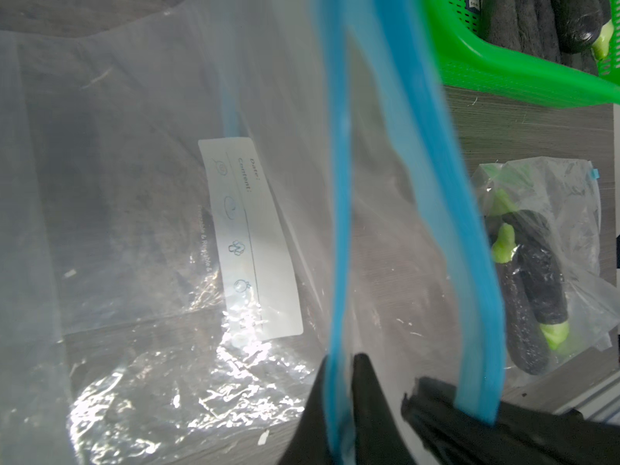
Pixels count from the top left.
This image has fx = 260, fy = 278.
### Do you think point x=371, y=372 or point x=242, y=275 is closer to the camera? Reply in plain English.
Looks like point x=371, y=372.

### How far from the camera would you say point x=179, y=355 is? Reply in plain English.
Looks like 19.9cm.

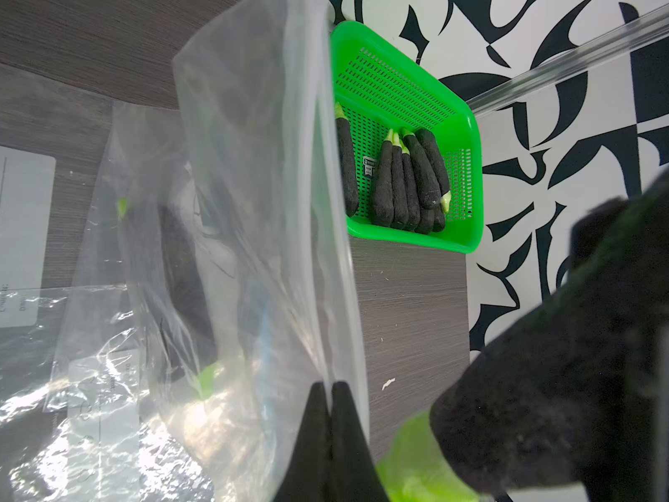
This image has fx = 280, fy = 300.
### Do you think point x=412, y=280 or point x=498, y=277 is closer to the camera? Reply in plain English.
Looks like point x=412, y=280.

### How far from the camera would you say point x=75, y=243 is? Reply in plain English.
Looks like 24.7cm.

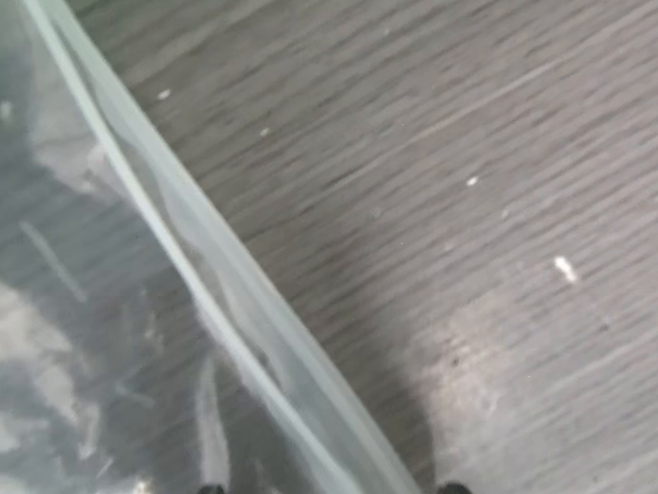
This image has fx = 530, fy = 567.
### How far from the camera would you say point x=365, y=368 is? Reply in plain English.
Looks like 9.6cm.

